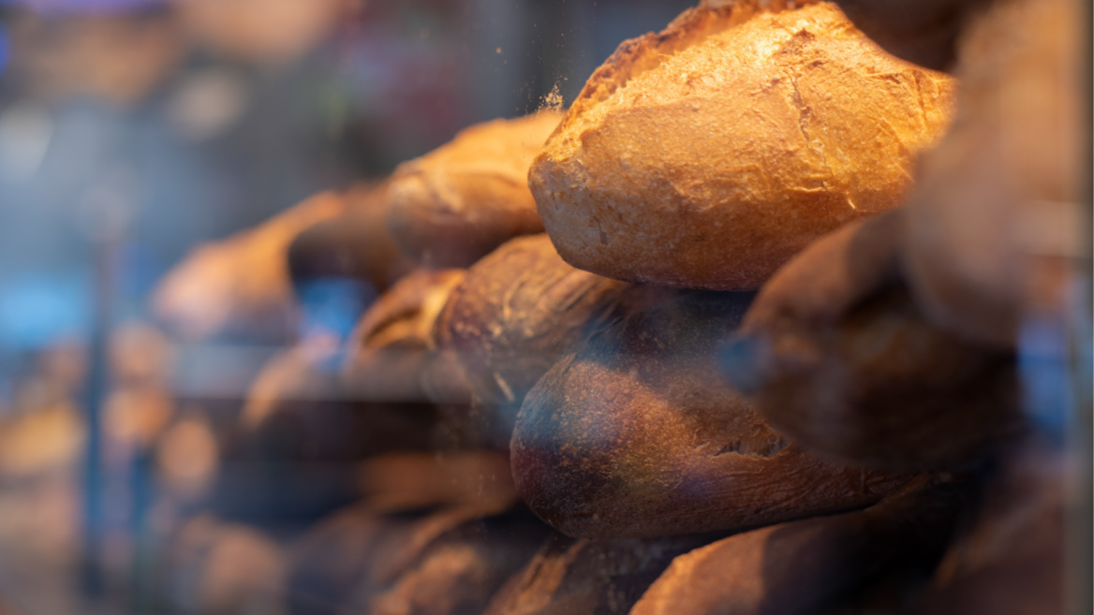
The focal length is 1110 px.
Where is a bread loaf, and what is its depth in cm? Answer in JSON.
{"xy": [665, 437], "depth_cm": 53.2}
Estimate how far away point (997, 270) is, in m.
0.34
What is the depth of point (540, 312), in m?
0.65
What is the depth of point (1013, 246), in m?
0.34
